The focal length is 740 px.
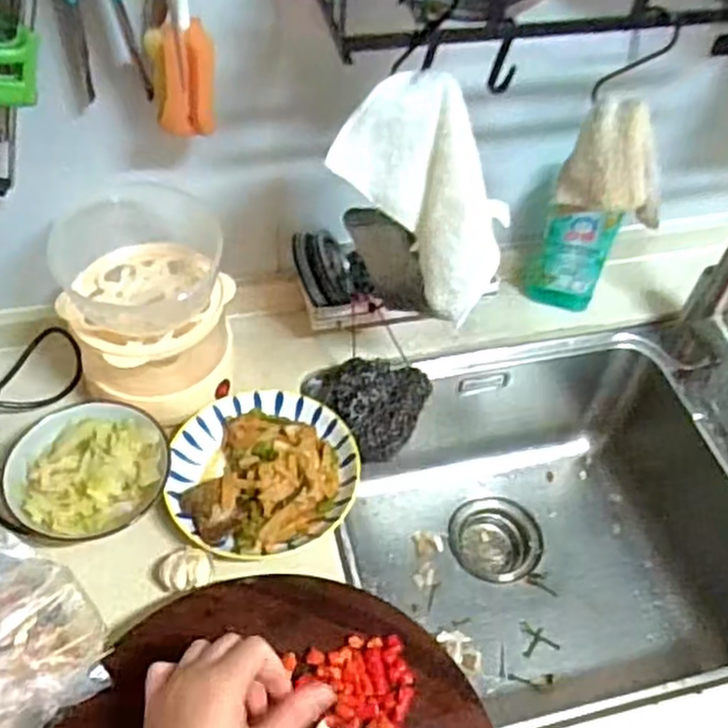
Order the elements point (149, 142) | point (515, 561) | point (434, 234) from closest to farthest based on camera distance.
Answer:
point (434, 234)
point (149, 142)
point (515, 561)

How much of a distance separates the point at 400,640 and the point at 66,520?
0.29m

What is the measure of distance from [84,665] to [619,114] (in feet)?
1.89

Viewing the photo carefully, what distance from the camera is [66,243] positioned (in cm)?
61.8

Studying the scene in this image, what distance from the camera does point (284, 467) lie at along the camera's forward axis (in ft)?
2.15

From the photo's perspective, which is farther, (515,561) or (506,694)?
(515,561)

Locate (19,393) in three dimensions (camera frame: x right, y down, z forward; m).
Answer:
(-0.343, 0.029, 0.737)

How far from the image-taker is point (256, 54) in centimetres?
63.4

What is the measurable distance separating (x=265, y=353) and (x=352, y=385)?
0.11 metres

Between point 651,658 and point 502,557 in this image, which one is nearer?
point 651,658

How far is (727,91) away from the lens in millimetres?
768

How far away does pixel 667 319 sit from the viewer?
2.809 feet

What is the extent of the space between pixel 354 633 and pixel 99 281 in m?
0.39

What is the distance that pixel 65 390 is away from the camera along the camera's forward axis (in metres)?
0.75

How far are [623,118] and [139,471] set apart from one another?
0.50 m

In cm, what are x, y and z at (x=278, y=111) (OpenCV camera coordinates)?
(-7.8, -23.2, 68.2)

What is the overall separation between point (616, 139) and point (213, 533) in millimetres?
464

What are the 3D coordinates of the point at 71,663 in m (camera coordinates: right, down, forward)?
(-0.210, 0.214, 0.532)

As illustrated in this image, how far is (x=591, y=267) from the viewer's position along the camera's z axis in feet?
2.68

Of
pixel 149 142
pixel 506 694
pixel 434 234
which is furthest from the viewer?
pixel 506 694

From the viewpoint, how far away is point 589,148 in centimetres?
59.8

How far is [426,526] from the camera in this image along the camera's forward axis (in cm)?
90.0

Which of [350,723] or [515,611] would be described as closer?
[350,723]
